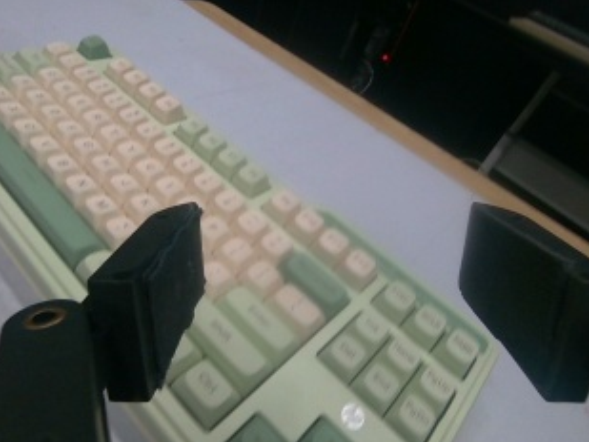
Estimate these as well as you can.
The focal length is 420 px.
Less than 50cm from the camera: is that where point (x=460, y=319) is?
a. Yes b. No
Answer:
a. Yes
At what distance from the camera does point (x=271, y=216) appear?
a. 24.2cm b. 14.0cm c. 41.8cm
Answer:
a. 24.2cm
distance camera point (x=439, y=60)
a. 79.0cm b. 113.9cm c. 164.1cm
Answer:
c. 164.1cm
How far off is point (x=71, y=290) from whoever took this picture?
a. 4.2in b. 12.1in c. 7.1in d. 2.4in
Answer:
c. 7.1in
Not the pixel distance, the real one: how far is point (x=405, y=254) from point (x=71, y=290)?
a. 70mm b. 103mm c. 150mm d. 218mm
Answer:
d. 218mm
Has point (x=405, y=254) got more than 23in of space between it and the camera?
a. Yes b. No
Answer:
b. No
